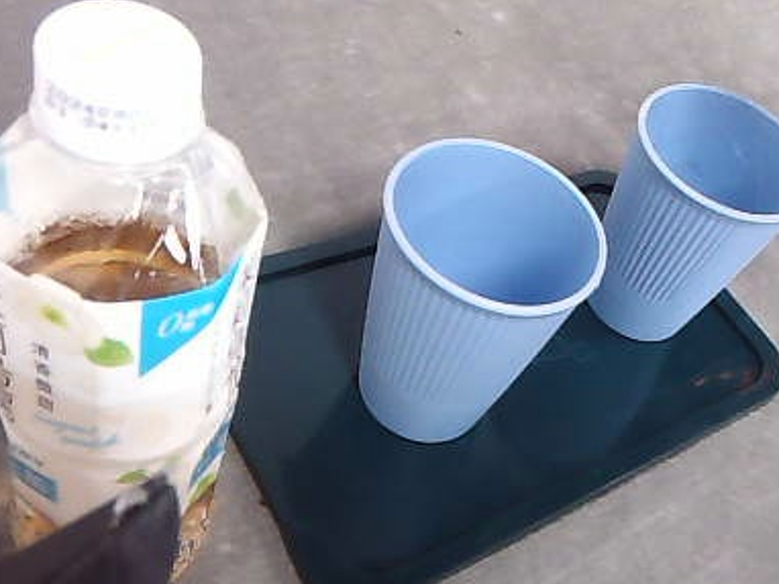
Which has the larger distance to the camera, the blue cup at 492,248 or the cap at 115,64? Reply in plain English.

Checking the blue cup at 492,248 against the cap at 115,64, the farther from the camera turns out to be the blue cup.

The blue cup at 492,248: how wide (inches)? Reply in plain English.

The blue cup at 492,248 has a width of 3 in.

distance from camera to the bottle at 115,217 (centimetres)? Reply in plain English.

The range from the camera to the bottle at 115,217 is 19 cm.

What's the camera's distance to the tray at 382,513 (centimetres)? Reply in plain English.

In this image, the depth of the tray at 382,513 is roughly 36 cm.

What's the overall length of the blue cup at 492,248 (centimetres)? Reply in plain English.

At its longest, the blue cup at 492,248 measures roughly 12 cm.

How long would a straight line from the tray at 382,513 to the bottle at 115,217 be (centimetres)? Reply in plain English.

Straight-line distance, the tray at 382,513 to the bottle at 115,217: 20 cm.

